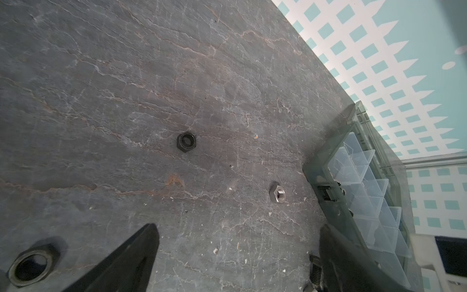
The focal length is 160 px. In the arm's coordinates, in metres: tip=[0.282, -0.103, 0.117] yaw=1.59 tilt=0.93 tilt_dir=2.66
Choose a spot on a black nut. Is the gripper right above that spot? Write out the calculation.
Black nut: at (185, 139)
Going straight down, the gripper lands at: (181, 217)
Error right in the image ~ -0.005 m, after correcting for the viewing angle (in raw pixels, the point is right of the landing spot)
Error up in the image ~ 0.083 m
Image right, in the arm's axes = (cos(yaw), sin(yaw)) = (cos(1.59), sin(1.59)) = (-0.019, 1.000)
Image up, in the arm's axes = (-sin(yaw), cos(yaw)) = (-1.000, -0.019)
Move = error right * image right + error up * image up = -0.005 * (-0.019, 1.000) + 0.083 * (-1.000, -0.019) = (-0.083, -0.007) m
Target = tip + move = (0.282, -0.103) + (-0.083, -0.007) = (0.199, -0.110) m
Length of the move = sqrt((-0.083)**2 + (-0.007)**2) = 0.083 m
Lined up (within 0.02 m)? 0.083 >= 0.02, so no
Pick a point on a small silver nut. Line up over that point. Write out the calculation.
Small silver nut: at (278, 195)
Going straight down, the gripper lands at: (181, 217)
Error right in the image ~ 0.146 m
Error up in the image ~ 0.022 m
Image right, in the arm's axes = (cos(yaw), sin(yaw)) = (cos(1.59), sin(1.59)) = (-0.019, 1.000)
Image up, in the arm's axes = (-sin(yaw), cos(yaw)) = (-1.000, -0.019)
Move = error right * image right + error up * image up = 0.146 * (-0.019, 1.000) + 0.022 * (-1.000, -0.019) = (-0.025, 0.146) m
Target = tip + move = (0.282, -0.103) + (-0.025, 0.146) = (0.257, 0.043) m
Length of the move = sqrt((-0.025)**2 + 0.146**2) = 0.148 m
Lined up to begin with (within 0.02 m)? 0.148 >= 0.02, so no
